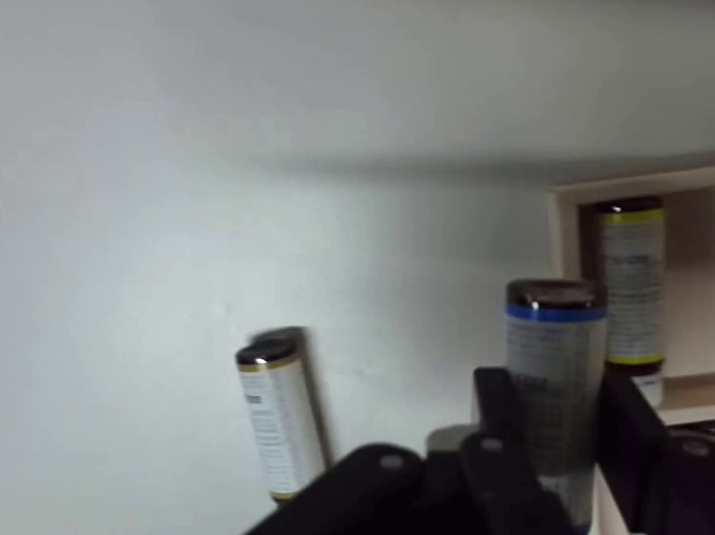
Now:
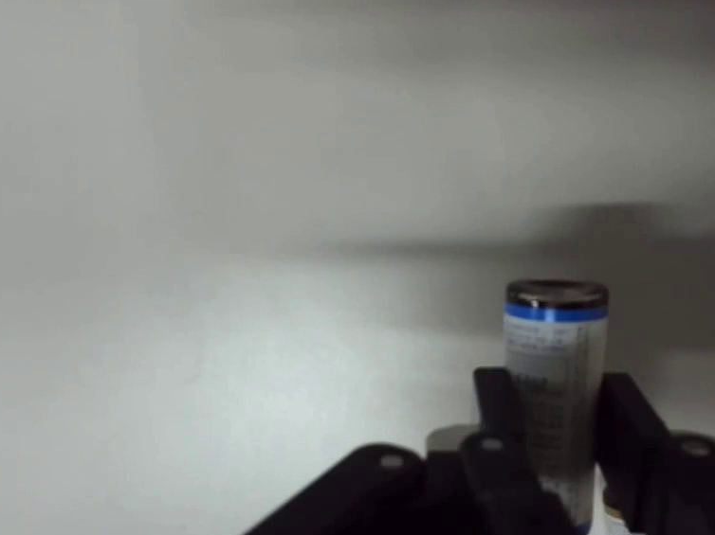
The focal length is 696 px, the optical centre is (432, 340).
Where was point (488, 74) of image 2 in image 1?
out of view
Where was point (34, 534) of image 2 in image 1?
out of view
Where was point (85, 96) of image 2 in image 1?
out of view
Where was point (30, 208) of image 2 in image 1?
out of view
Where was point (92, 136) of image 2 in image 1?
out of view
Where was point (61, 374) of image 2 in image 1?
out of view
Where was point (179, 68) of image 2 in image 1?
out of view
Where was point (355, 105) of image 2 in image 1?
out of view
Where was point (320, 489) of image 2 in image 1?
on the gripper
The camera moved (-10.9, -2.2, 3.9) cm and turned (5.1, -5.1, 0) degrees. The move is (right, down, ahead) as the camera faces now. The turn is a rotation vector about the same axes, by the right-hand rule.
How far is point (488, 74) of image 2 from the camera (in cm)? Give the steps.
In image 1: out of view, so can't triangulate
Estimated depth ≈ 22.3 cm
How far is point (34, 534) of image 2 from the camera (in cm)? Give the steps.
In image 1: out of view, so can't triangulate
Estimated depth ≈ 26.4 cm
